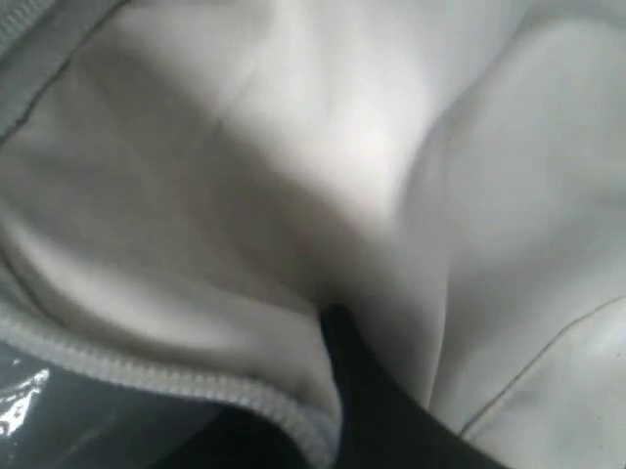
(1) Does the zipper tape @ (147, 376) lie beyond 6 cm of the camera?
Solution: Yep
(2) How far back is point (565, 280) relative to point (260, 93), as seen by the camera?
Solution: Around 2.9 cm
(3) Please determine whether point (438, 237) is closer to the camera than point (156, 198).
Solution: Nope
